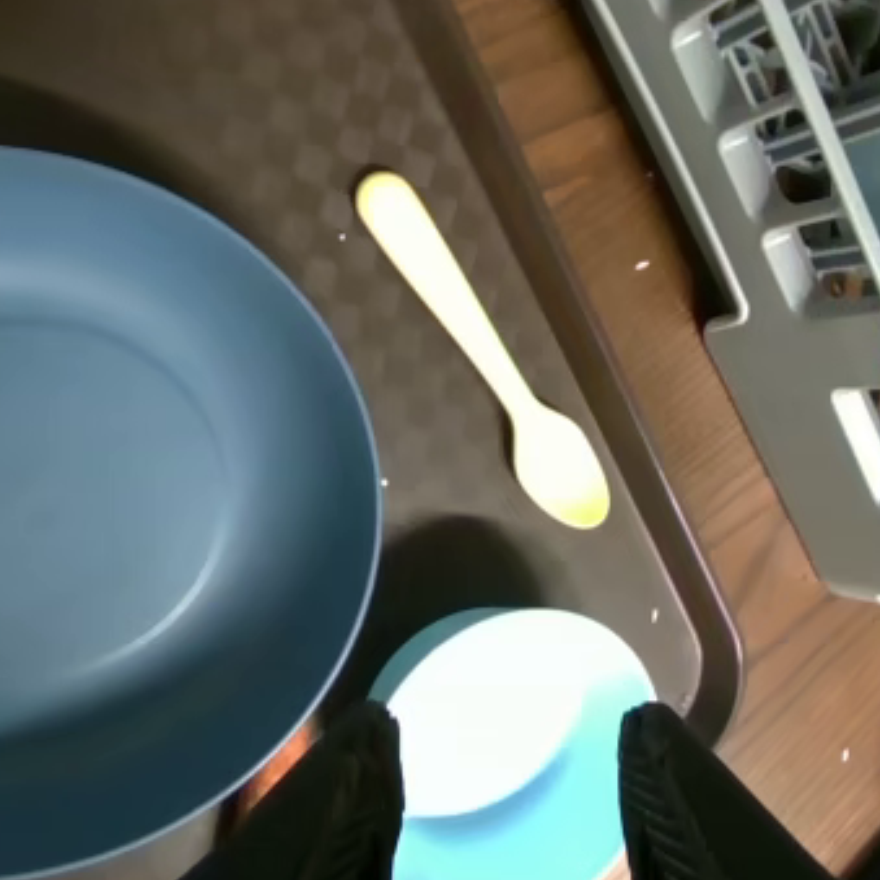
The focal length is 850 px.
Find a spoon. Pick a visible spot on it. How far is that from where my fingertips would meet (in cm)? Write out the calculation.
Where the fingertips would meet: at (495, 745), depth ≈ 9.5 cm
Spoon: at (554, 458), depth ≈ 34.4 cm
Forward = object depth − fingertip depth = 34.4 − 9.5 = 24.9 cm
Right of the fingertips ≈ 2.1 cm
Down from the fingertips ≈ -2.9 cm
Straight-line distance = √(forward² + right² + down²) = √(24.9² + 2.1² + (-2.9)²) = 25.2 cm
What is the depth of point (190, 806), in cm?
25.6
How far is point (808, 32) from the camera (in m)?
0.362
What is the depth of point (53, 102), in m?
0.267
